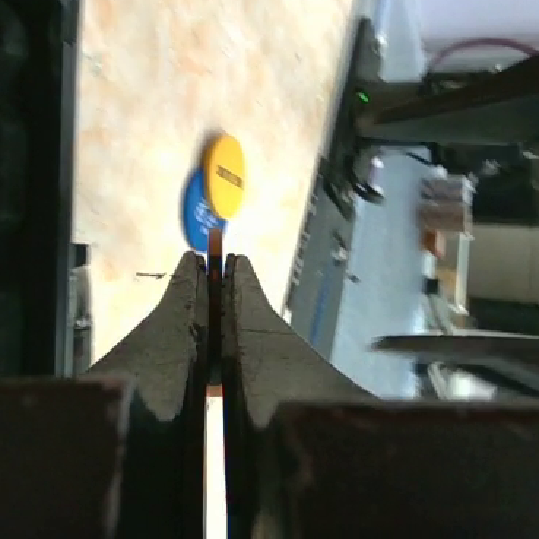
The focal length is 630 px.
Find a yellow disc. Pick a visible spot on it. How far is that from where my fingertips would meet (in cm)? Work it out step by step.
Where the fingertips would meet: at (217, 271), depth ≈ 14.9 cm
Yellow disc: at (227, 159), depth ≈ 36.0 cm
Ahead = object depth - fingertip depth = 36.0 - 14.9 = 21.1 cm
Right of the fingertips ≈ 0.5 cm
Down from the fingertips ≈ -3.6 cm
Straight-line distance = sqrt(ahead^2 + right^2 + down^2) = sqrt(21.1^2 + 0.5^2 + (-3.6)^2) = 21.4 cm
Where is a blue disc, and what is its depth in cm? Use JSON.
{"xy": [200, 221], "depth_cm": 34.2}
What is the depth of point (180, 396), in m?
0.070
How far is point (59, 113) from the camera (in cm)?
17.2
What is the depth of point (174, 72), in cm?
32.0
